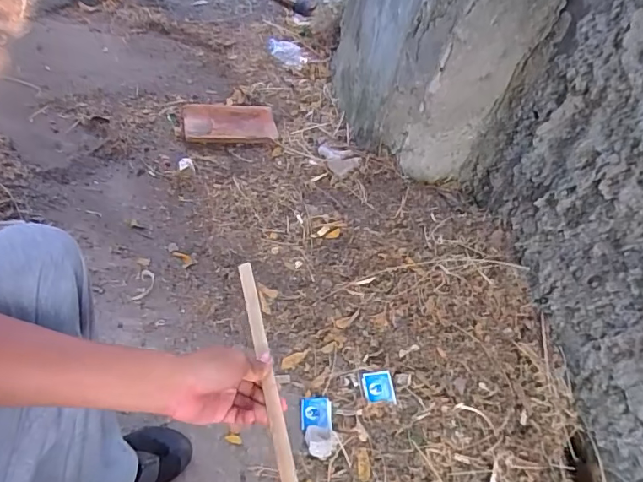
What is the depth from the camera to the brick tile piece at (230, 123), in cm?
152.1
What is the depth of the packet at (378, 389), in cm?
96.3
